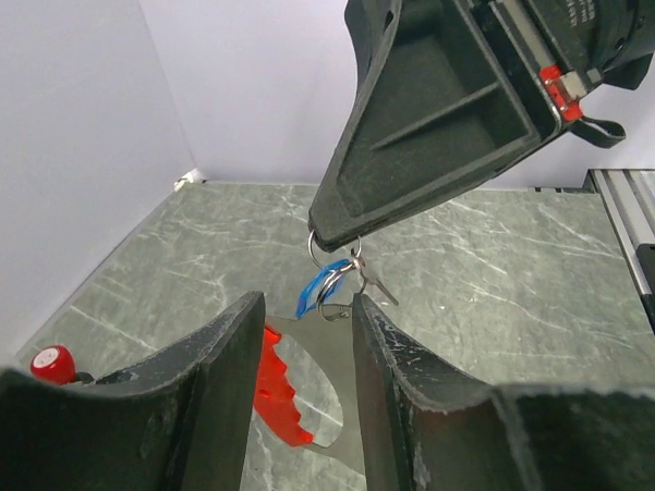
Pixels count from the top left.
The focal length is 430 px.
Prompt: depth of the spot at pixel [253, 385]
Give it in cm. Answer in JSON.
Response: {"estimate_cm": 12.7}

Prompt: How far does the camera sit from the spot at pixel [513, 43]? Give it in cm. Answer in JSON.
Response: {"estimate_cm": 14.2}

Prompt: What depth would a depth sensor at the camera report for the spot at pixel [358, 225]? Give it in cm. Answer in JSON.
Response: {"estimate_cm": 14.1}

Prompt: Identify the one closer to the camera: the spot at pixel [21, 294] or the spot at pixel [121, 137]. Answer in JSON.
Response: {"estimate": "spot at pixel [21, 294]"}

Prompt: What's the camera's distance to the spot at pixel [546, 60]? Give it in cm. Answer in JSON.
Response: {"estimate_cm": 14.3}

Prompt: What's the depth of the spot at pixel [197, 83] in this frame? Give it in cm. Answer in JSON.
Response: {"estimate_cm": 75.1}

